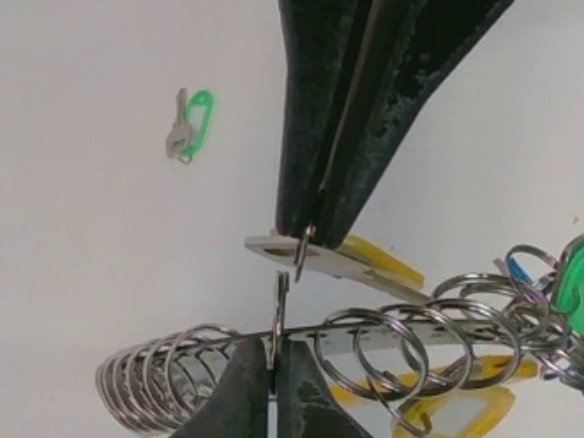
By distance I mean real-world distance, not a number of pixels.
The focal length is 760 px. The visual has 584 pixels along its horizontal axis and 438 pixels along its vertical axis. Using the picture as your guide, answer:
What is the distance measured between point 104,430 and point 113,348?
0.179 feet

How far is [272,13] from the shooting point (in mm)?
535

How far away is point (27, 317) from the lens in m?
0.567

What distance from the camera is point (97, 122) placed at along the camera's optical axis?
0.592 metres

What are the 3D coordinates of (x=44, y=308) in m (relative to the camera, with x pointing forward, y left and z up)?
(0.561, 0.184, -0.067)

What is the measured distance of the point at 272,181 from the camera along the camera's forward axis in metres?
0.491

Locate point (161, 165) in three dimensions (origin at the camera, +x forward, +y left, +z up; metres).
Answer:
(0.544, 0.093, 0.038)

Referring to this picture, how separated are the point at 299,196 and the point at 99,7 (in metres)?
0.560

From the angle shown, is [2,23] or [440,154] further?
[2,23]

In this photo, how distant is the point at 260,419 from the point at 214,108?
44.8 centimetres

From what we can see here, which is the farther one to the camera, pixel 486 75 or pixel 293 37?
pixel 486 75

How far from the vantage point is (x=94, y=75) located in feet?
2.006

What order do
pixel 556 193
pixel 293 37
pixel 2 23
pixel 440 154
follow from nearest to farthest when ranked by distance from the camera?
pixel 293 37
pixel 556 193
pixel 440 154
pixel 2 23

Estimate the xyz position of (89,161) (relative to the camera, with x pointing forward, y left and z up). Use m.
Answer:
(0.584, 0.155, 0.043)

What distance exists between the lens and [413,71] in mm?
103

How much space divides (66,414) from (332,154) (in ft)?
1.503

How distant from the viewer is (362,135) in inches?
4.41

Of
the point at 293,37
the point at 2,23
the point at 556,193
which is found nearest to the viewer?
the point at 293,37

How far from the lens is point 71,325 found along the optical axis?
1.776ft

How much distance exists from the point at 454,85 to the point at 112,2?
1.036 ft

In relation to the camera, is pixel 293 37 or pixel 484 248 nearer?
pixel 293 37

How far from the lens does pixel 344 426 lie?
0.097 meters

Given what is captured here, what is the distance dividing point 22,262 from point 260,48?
247 mm
